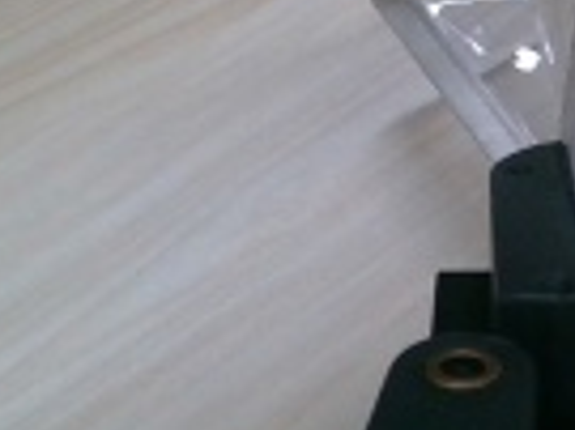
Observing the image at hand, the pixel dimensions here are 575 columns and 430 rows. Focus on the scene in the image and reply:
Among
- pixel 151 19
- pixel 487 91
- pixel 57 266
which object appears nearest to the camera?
pixel 487 91

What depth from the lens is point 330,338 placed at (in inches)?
10.04

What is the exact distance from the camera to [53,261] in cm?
27.6

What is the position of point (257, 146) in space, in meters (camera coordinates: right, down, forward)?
(-0.007, -0.020, 0.277)

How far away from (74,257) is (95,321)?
0.064ft

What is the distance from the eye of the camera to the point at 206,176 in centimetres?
27.6

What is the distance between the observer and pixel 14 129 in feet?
0.957

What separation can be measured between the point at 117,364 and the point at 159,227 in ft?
0.127

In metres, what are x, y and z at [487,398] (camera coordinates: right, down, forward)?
(0.016, 0.014, 0.071)

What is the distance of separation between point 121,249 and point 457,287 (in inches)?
7.37

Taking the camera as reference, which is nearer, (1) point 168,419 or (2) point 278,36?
(1) point 168,419

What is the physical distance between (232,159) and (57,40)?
0.068m

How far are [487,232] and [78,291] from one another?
11.3 centimetres

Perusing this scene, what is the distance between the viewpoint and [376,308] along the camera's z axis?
0.837ft

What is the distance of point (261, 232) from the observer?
0.879 feet

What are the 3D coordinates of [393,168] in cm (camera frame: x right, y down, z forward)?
(3.1, -1.3, 26.7)

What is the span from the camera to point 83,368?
265 mm

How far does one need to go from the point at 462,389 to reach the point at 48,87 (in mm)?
242

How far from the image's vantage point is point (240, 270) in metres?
0.266

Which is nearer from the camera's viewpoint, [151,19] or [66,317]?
[66,317]

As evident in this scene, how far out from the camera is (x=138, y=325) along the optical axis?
0.872 ft

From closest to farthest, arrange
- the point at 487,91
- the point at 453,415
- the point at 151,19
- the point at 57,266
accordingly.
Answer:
the point at 453,415
the point at 487,91
the point at 57,266
the point at 151,19
